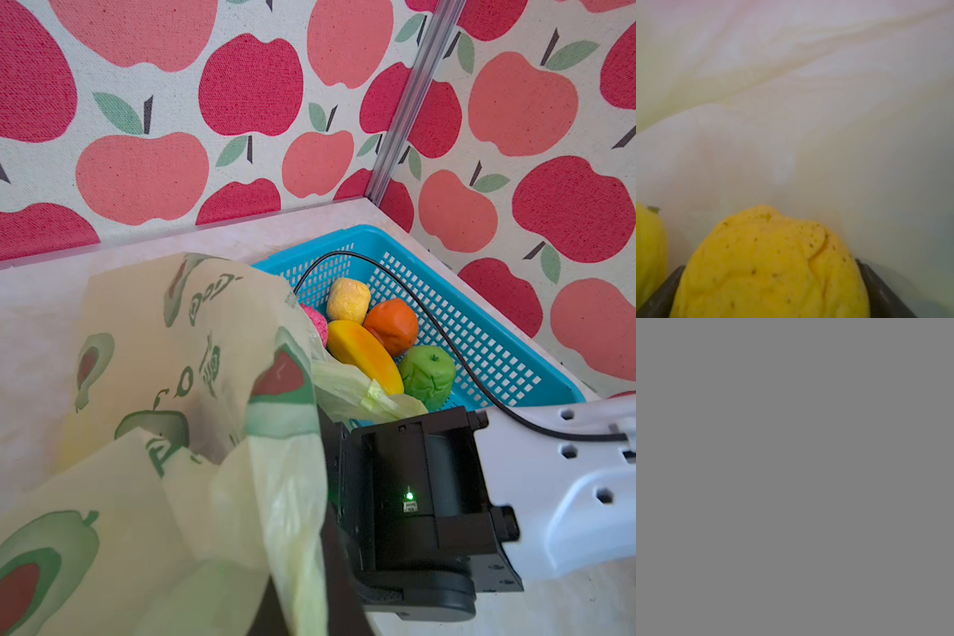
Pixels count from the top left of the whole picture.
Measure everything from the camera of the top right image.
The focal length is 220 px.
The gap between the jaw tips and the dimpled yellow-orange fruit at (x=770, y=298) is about 0.026 m.
